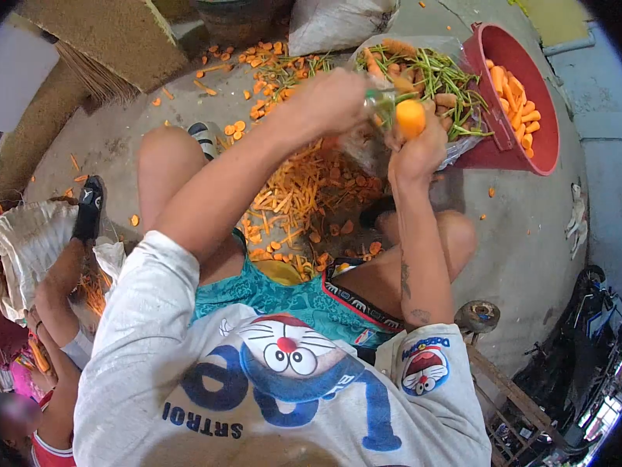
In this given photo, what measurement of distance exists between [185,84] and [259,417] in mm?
986

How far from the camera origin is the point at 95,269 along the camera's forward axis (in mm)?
729

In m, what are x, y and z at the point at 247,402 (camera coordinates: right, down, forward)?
(-0.056, 0.154, 0.173)

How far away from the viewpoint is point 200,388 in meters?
0.154

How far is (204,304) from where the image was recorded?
35.3cm

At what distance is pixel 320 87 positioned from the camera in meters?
0.239

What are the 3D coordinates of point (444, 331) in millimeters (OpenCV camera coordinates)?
(199, 142, 291)

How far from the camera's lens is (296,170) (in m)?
0.781

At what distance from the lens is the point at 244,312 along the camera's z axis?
0.364 m

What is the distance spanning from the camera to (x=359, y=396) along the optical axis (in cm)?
20.6

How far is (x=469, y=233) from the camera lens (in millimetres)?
351

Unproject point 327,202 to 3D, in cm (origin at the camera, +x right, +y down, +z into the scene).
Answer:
(5.7, -10.9, 83.8)

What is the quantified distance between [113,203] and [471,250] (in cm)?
112.9

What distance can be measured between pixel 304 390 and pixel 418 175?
27.3 centimetres

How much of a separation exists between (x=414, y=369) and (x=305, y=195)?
654mm

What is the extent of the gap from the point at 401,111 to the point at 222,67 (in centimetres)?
78.6

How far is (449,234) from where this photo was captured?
34.4cm
